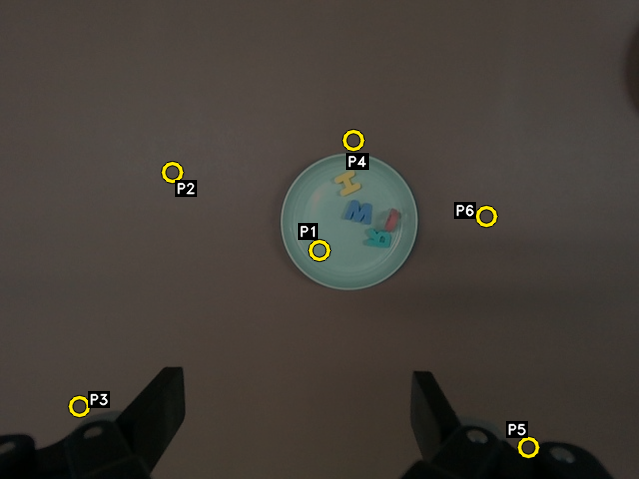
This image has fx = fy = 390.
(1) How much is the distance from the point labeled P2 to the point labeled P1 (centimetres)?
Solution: 25.3cm
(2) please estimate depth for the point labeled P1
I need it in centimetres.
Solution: 59.3cm
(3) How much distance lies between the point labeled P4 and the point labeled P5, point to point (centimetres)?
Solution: 57.8cm
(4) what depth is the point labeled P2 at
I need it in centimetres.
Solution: 58.2cm
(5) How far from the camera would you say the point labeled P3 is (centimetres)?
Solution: 62.5cm
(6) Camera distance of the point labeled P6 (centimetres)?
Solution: 59.1cm
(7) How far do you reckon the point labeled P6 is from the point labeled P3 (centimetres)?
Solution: 71.8cm
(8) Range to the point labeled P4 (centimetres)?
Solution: 57.8cm
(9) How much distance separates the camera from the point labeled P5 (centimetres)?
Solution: 63.6cm
